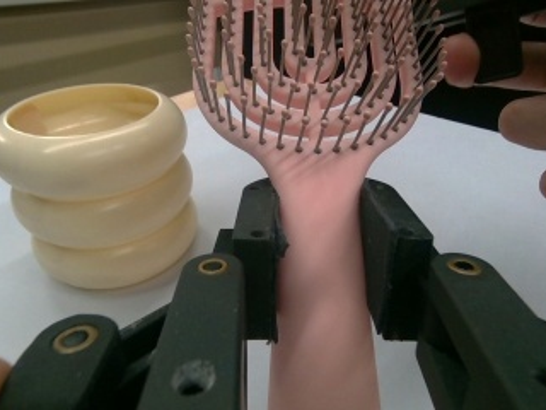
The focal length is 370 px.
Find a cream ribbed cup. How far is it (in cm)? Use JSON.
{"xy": [86, 144], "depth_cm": 17.6}
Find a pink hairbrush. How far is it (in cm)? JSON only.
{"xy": [282, 106], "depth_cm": 9.8}
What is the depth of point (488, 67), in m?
0.139
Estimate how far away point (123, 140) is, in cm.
18.2
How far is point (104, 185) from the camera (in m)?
0.184
